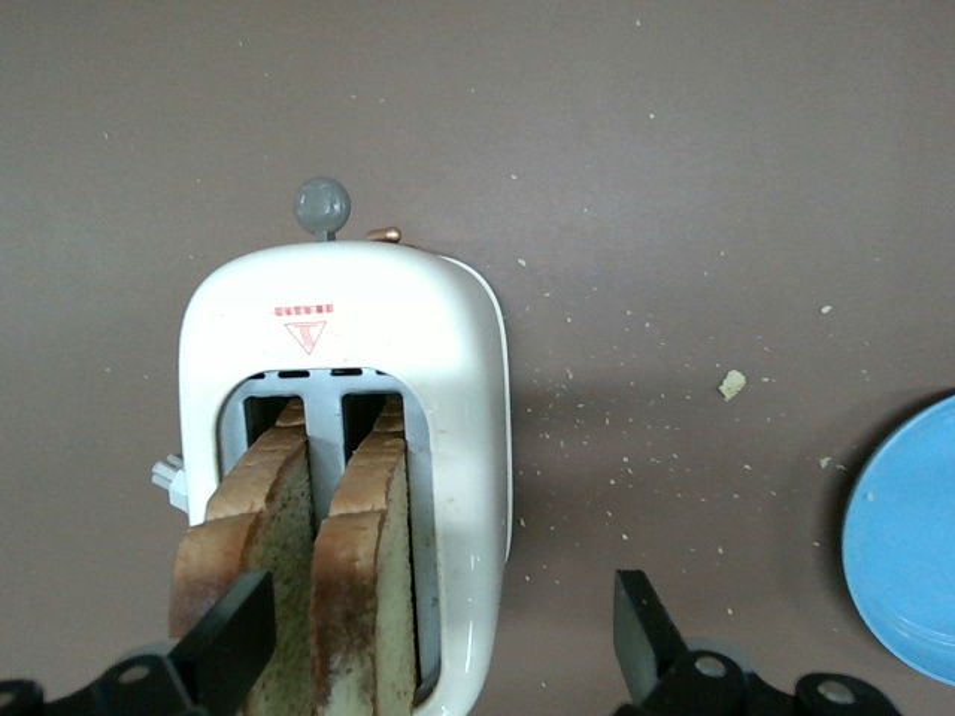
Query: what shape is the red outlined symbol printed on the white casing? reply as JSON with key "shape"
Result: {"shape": "triangle"}
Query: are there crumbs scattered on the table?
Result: Yes, there are crumbs scattered across the tabletop.
Query: How far must the jaws travel forward to reach the level of the spot near (x=254, y=530)?
Result: 0.7 inches
Query: Homework: in the wrist camera image, how far above or below the gripper axis is the spot near (x=254, y=530)?
Result: Up 0.3 inches
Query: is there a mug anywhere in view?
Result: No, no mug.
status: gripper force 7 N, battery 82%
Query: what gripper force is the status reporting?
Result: The reported gripper force is 7 N.
Query: side-to-side offset of the spot near (x=254, y=530) from fingertips
Result: Left 2.4 inches
Query: What planar nudge makes the fingers point straight at the toaster near (x=463, y=375)?
Result: Right 0.1 inches, up 2.0 inches
